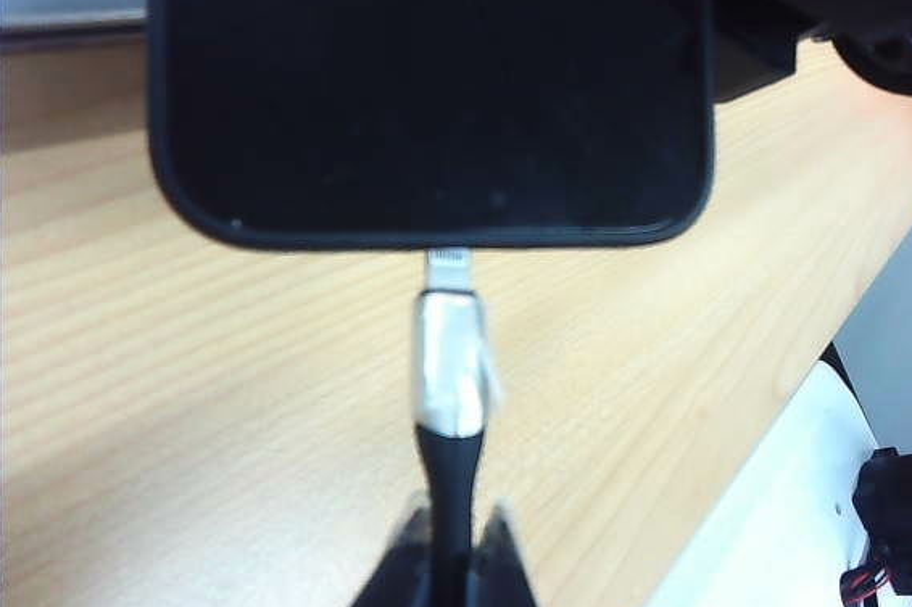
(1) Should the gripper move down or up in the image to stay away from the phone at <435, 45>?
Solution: down
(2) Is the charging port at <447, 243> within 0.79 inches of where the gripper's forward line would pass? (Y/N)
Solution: N
